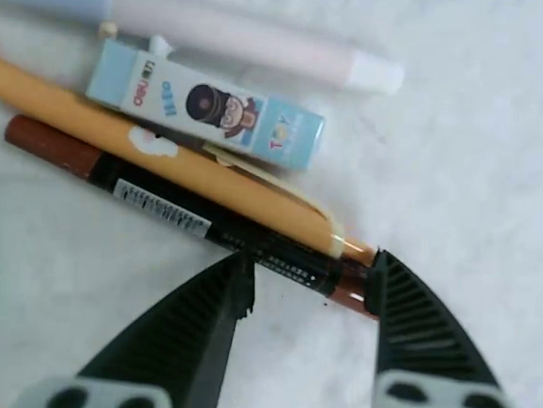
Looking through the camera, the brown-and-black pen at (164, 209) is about 125mm away.
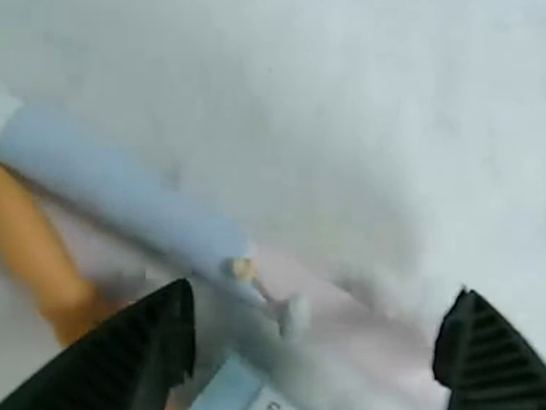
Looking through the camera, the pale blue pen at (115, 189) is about 124mm away.
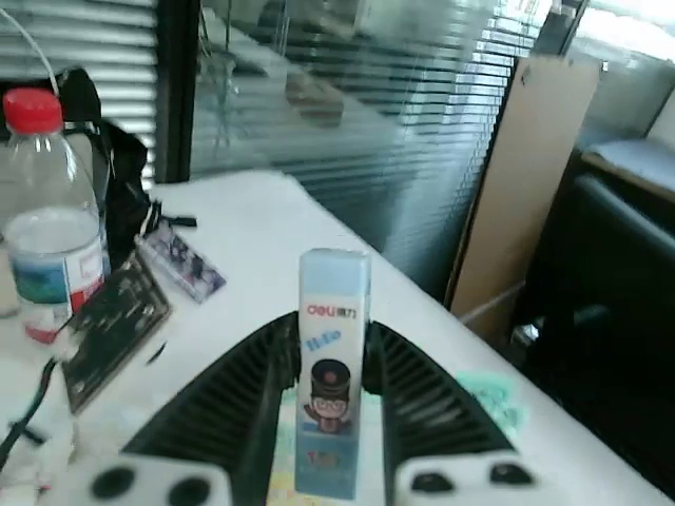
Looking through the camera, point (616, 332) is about 571mm away.
